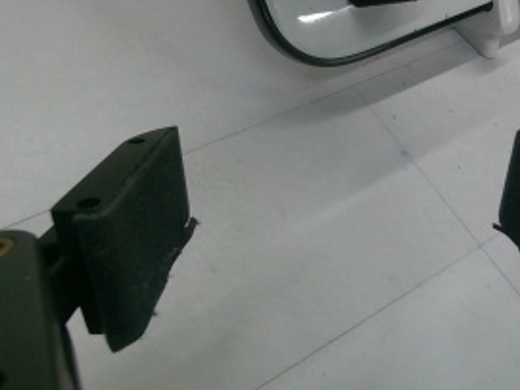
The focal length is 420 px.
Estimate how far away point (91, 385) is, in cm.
12.9
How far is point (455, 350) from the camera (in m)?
0.146
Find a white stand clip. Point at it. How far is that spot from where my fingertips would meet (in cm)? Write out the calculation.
Where the fingertips would meet: at (339, 174), depth: about 10.8 cm
White stand clip: at (482, 29), depth: about 20.7 cm
Ahead = object depth - fingertip depth = 20.7 - 10.8 = 9.9 cm
Right of the fingertips: about 7.6 cm
Down from the fingertips: about -7.6 cm
Distance = sqrt(ahead^2 + right^2 + down^2) = sqrt(9.9^2 + 7.6^2 + (-7.6)^2) = 14.6 cm
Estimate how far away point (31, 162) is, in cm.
16.4
